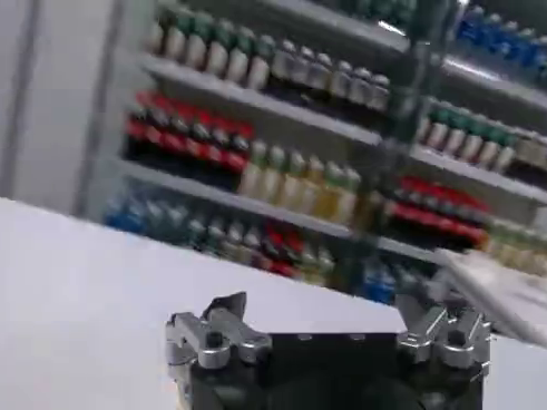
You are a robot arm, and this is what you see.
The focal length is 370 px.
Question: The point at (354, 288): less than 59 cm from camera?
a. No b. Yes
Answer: a

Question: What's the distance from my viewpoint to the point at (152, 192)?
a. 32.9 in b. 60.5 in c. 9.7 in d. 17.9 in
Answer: b

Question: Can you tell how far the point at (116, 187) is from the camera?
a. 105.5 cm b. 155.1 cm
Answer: b

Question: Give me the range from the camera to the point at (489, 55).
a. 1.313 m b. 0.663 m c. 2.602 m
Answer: a

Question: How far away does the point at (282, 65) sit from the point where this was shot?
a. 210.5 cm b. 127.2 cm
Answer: b

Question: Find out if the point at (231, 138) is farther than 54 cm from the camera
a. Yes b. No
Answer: a

